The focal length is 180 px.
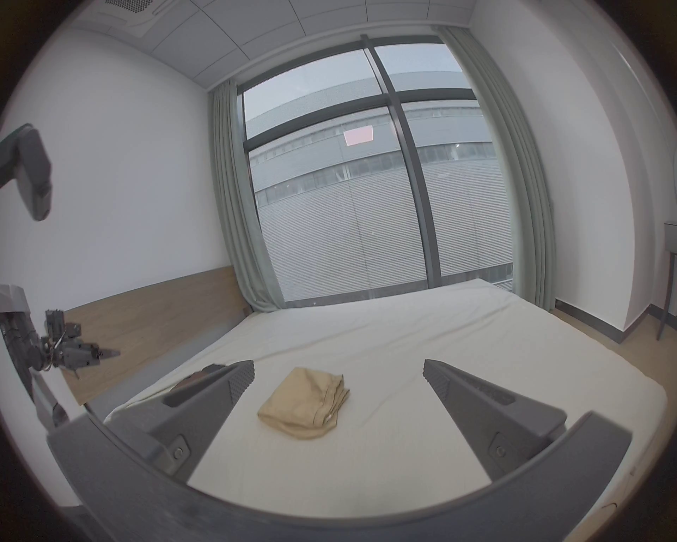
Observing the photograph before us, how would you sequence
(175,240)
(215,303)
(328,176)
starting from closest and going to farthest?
(175,240), (215,303), (328,176)

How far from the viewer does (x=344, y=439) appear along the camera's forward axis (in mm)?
355

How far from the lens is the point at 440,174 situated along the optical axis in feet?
3.856

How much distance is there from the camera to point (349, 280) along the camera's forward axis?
1.531 metres

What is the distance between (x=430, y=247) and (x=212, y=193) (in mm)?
1923

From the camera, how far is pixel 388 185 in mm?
1362

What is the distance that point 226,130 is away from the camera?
4.218 ft

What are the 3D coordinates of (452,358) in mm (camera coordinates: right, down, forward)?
(399, 302, 537)

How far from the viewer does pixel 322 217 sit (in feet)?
4.877

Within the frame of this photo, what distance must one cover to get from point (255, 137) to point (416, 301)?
198.9 centimetres

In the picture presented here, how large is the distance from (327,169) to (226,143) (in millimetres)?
980

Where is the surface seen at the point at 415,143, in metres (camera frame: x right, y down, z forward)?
(0.603, -0.992, 1.177)

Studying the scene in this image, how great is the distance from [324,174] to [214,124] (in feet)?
4.195

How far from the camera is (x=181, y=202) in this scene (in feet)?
3.551

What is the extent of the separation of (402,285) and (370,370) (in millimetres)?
998

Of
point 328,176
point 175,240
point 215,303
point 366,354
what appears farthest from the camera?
point 328,176

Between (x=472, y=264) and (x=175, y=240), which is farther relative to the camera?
(x=472, y=264)

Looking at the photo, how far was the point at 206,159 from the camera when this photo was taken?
1.323 metres

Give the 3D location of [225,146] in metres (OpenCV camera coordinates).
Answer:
(-1.018, -1.139, 1.297)

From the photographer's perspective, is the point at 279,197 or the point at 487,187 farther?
the point at 279,197

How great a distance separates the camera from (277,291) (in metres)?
1.554

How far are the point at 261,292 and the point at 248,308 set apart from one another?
209 millimetres

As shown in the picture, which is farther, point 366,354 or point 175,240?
point 175,240
